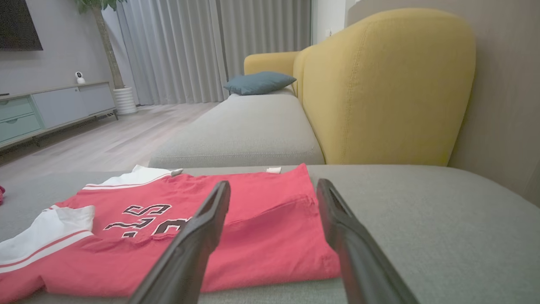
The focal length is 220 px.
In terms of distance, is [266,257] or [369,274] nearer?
[369,274]

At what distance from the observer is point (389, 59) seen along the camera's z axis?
0.475 metres

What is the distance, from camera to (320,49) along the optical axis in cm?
90.8

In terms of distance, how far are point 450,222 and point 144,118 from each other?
328.0 cm

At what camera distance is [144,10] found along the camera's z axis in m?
3.398

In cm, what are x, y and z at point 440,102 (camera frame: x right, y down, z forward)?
(39.0, -11.4, 49.3)

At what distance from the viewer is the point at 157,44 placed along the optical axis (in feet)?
11.687

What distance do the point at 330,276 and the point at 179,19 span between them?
413.1 cm

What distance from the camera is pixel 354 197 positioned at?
0.325m

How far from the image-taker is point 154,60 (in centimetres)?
364.9

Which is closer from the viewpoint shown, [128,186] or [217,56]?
[128,186]

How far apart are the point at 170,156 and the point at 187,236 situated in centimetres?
64.3

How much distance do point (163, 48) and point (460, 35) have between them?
4030 mm

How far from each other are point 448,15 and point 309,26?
10.858 ft

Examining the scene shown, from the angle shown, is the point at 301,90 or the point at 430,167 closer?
the point at 430,167

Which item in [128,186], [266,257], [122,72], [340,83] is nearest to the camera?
[266,257]

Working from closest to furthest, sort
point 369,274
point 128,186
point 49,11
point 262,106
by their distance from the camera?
point 369,274
point 128,186
point 262,106
point 49,11

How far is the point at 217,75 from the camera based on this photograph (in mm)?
3671

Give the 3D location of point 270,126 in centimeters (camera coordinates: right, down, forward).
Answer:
(0.1, -9.1, 79.0)

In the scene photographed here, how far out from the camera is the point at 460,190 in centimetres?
33.9

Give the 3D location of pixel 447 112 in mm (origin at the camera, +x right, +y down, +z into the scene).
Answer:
(417, -94, 502)

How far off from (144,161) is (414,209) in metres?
1.635

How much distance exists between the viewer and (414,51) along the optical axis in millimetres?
465
